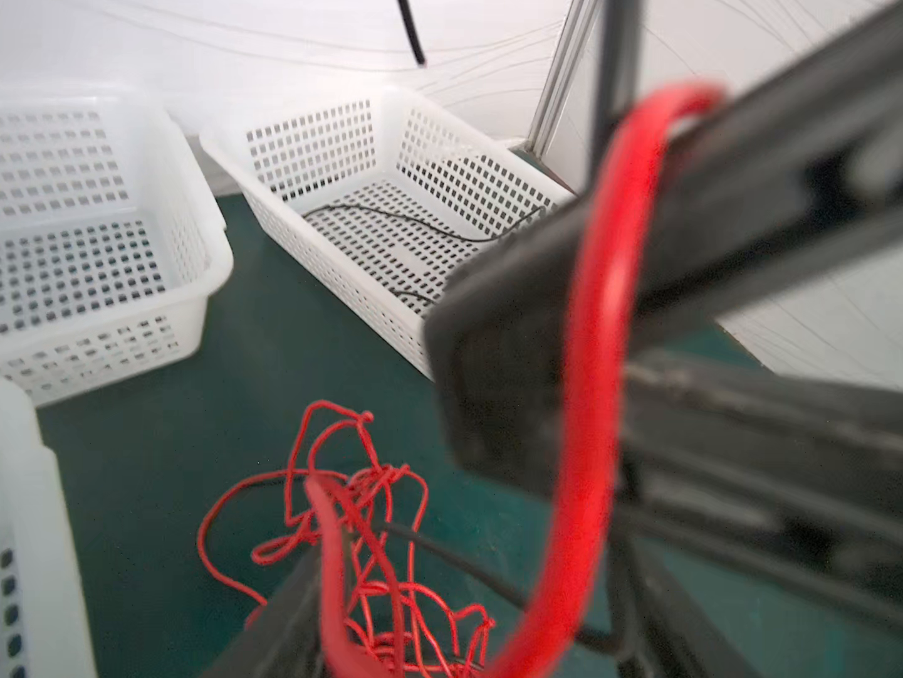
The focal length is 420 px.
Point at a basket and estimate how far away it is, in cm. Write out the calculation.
Position in the image: (59, 258)
Edges: (57, 97), (57, 399)
Size in pixels = 399 - 97 = 302 px
Actual size ≈ 24.9 cm
Distance from the camera = focal length × actual size / size in pixels = 420 × 24.9 / 302 = 34.6 cm
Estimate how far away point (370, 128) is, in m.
0.538
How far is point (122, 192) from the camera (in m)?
0.421
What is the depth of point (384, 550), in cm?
30.1
